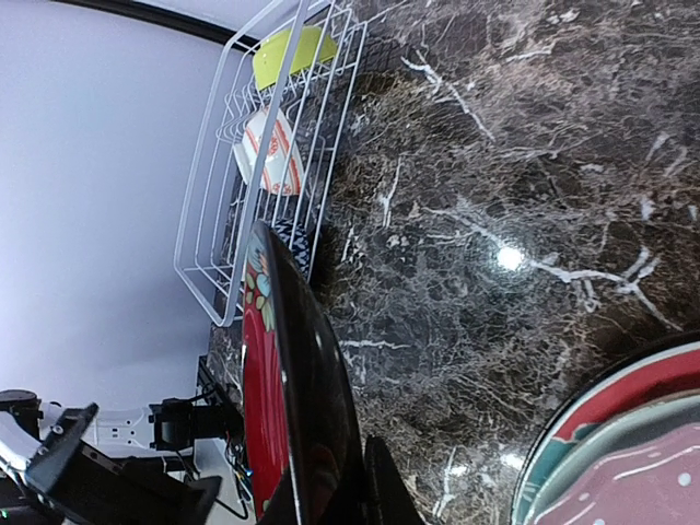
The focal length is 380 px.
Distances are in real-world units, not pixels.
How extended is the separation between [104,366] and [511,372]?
780mm

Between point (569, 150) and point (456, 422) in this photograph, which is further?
point (456, 422)

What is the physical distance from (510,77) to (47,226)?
0.78m

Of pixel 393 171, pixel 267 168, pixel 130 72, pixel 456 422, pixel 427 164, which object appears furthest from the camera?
pixel 130 72

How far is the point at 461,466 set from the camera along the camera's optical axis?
25.5 centimetres

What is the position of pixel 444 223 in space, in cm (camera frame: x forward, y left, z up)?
(30.4, -8.7, 3.3)

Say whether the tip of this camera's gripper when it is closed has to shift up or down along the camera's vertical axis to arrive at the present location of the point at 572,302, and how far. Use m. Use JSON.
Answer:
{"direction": "up", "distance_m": 0.027}

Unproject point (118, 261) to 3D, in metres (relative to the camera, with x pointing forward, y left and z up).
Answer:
(0.674, 0.451, 0.003)

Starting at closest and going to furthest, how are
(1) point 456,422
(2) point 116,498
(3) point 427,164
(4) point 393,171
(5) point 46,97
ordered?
(2) point 116,498, (1) point 456,422, (3) point 427,164, (4) point 393,171, (5) point 46,97

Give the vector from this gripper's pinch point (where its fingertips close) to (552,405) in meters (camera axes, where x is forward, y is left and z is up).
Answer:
(0.114, -0.140, -0.042)

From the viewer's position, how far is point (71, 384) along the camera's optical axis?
2.077 ft

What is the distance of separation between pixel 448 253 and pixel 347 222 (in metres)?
0.15

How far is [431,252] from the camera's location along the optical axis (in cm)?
31.2

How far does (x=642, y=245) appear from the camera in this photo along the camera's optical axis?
17.3 centimetres

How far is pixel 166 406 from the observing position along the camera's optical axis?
0.54 meters

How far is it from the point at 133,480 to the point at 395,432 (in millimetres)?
225

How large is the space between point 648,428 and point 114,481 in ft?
1.08

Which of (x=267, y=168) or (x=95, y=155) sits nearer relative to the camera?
(x=267, y=168)

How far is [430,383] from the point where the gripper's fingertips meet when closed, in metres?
0.22

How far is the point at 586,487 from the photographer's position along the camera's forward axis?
137mm

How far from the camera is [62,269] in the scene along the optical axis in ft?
1.99

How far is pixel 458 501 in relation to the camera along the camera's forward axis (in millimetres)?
248

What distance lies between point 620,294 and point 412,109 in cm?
25.6

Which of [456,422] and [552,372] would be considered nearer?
[552,372]

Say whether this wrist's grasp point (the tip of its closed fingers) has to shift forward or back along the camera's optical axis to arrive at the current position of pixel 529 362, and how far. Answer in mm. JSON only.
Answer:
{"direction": "forward", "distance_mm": 134}

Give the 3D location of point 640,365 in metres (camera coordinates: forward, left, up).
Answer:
(0.141, -0.150, -0.051)

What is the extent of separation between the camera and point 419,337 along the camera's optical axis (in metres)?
0.31
